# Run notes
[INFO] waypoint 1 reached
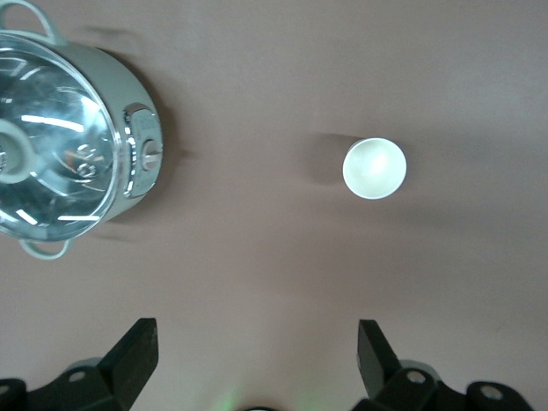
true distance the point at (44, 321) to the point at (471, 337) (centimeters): 78.8
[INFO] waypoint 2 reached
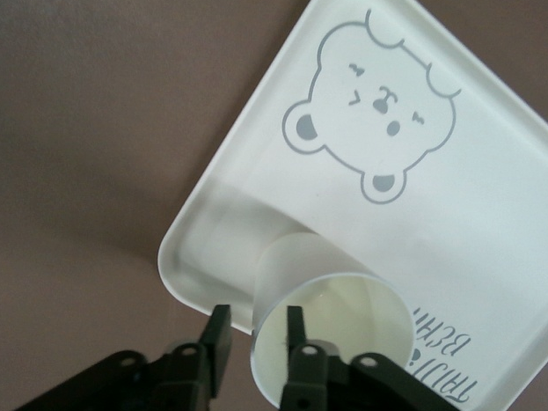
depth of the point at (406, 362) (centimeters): 15.4
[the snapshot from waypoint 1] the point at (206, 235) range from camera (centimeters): 56.5
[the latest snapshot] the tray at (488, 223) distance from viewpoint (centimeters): 23.9
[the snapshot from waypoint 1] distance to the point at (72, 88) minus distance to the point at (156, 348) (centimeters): 29.7
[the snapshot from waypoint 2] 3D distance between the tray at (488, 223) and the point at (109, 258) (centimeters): 25.8
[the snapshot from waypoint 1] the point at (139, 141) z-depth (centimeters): 42.0
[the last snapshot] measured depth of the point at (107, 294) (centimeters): 21.8
